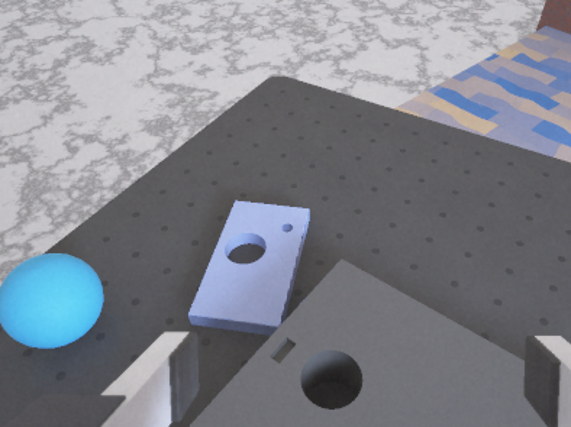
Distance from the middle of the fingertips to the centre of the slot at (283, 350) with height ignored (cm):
8.4
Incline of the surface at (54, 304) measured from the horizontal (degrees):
50
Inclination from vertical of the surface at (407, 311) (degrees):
90
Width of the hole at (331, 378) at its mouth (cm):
3.5
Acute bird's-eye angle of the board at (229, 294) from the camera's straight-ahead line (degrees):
15
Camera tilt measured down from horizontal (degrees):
45
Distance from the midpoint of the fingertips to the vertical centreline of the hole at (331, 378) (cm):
6.0
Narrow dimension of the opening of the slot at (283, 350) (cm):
0.8
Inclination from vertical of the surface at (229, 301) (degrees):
90
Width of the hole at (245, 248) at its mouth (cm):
3.2
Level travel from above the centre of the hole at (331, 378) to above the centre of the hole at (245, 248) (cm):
13.5
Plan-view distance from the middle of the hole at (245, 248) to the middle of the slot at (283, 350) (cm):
10.8
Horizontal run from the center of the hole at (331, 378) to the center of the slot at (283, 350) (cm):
3.3
